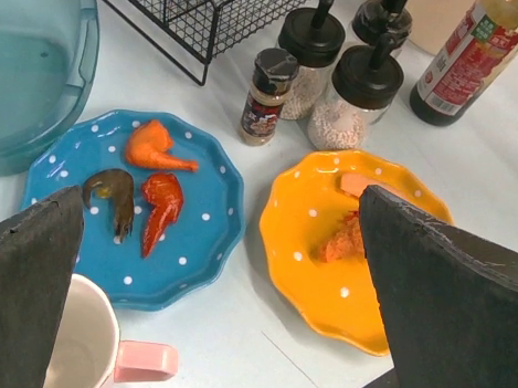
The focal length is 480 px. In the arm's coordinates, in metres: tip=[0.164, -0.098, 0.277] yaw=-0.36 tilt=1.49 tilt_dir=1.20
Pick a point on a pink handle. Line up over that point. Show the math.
Pink handle: at (148, 360)
Where the gripper would land: (176, 364)
Gap right in the image ≈ -0.021 m
Gap up in the image ≈ -0.016 m
Image right, in the arm's axes = (cos(yaw), sin(yaw)) = (cos(-0.36), sin(-0.36)) = (0.936, -0.352)
Image up, in the arm's axes = (-sin(yaw), cos(yaw)) = (0.352, 0.936)
Move = gap right × image right + gap up × image up = -0.021 × (0.936, -0.352) + (-0.016) × (0.352, 0.936) = (-0.025, -0.008) m
Goal = tip + move = (0.164, -0.098) + (-0.025, -0.008) = (0.139, -0.106) m
Distance to move = √((-0.025)² + (-0.008)²) = 0.026 m
Lined up before moving (within 0.02 m)? 0.026 ≥ 0.02, so no
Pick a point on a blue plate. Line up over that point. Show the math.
Blue plate: at (145, 283)
Where the gripper would land: (176, 364)
Gap right in the image ≈ -0.030 m
Gap up in the image ≈ 0.060 m
Image right, in the arm's axes = (cos(yaw), sin(yaw)) = (cos(-0.36), sin(-0.36)) = (0.936, -0.352)
Image up, in the arm's axes = (-sin(yaw), cos(yaw)) = (0.352, 0.936)
Move = gap right × image right + gap up × image up = -0.030 × (0.936, -0.352) + 0.060 × (0.352, 0.936) = (-0.007, 0.067) m
Goal = tip + move = (0.164, -0.098) + (-0.007, 0.067) = (0.157, -0.031) m
Distance to move = √((-0.007)² + 0.067²) = 0.067 m
Lined up before moving (within 0.02 m)? 0.067 ≥ 0.02, so no
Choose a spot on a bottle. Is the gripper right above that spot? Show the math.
Bottle: at (513, 9)
Where the gripper would land: (176, 364)
Gap right in the image ≈ 0.283 m
Gap up in the image ≈ 0.273 m
Image right, in the arm's axes = (cos(yaw), sin(yaw)) = (cos(-0.36), sin(-0.36)) = (0.936, -0.352)
Image up, in the arm's axes = (-sin(yaw), cos(yaw)) = (0.352, 0.936)
Move = gap right × image right + gap up × image up = 0.283 × (0.936, -0.352) + 0.273 × (0.352, 0.936) = (0.361, 0.156) m
Goal = tip + move = (0.164, -0.098) + (0.361, 0.156) = (0.525, 0.058) m
Distance to move = √(0.361² + 0.156²) = 0.393 m
Lined up (within 0.02 m)? 0.393 ≥ 0.02, so no
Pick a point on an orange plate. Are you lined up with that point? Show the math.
Orange plate: at (327, 289)
Where the gripper would land: (176, 364)
Gap right in the image ≈ 0.128 m
Gap up in the image ≈ 0.062 m
Image right, in the arm's axes = (cos(yaw), sin(yaw)) = (cos(-0.36), sin(-0.36)) = (0.936, -0.352)
Image up, in the arm's axes = (-sin(yaw), cos(yaw)) = (0.352, 0.936)
Move = gap right × image right + gap up × image up = 0.128 × (0.936, -0.352) + 0.062 × (0.352, 0.936) = (0.142, 0.013) m
Goal = tip + move = (0.164, -0.098) + (0.142, 0.013) = (0.306, -0.085) m
Distance to move = √(0.142² + 0.013²) = 0.143 m
Lined up (within 0.02 m)? 0.143 ≥ 0.02, so no
